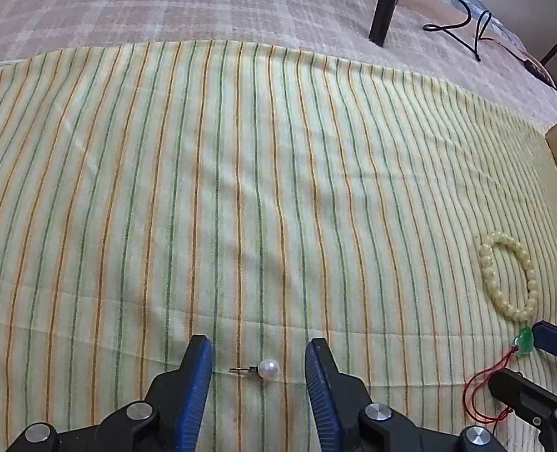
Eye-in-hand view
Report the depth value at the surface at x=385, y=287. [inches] 6.0 inches.
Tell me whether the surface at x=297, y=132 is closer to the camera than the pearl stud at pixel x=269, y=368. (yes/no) No.
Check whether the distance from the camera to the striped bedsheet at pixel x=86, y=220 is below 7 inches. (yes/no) Yes.
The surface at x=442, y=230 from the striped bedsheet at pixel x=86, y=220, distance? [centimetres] 17.7 centimetres.
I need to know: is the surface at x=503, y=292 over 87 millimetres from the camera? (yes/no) Yes.
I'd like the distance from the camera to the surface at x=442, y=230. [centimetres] 17.6 centimetres.
